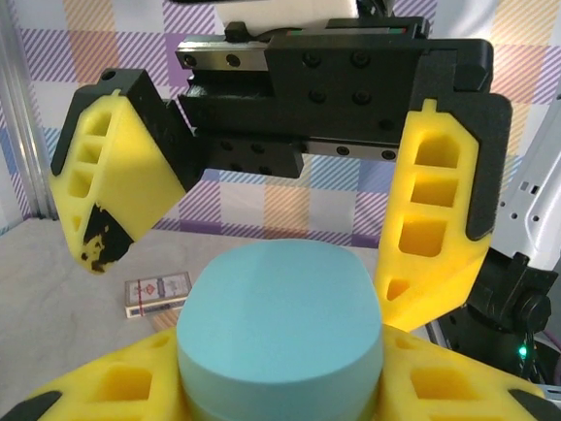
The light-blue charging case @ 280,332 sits 6 cm from the camera.
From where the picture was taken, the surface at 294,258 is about 9 cm away.
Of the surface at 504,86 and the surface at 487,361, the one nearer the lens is the surface at 487,361.
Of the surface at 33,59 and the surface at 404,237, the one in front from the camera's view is the surface at 404,237.
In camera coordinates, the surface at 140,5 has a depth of 63 cm.
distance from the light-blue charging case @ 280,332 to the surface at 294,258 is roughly 3 cm
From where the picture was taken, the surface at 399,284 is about 9 cm away.
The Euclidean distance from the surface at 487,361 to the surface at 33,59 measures 85 cm.
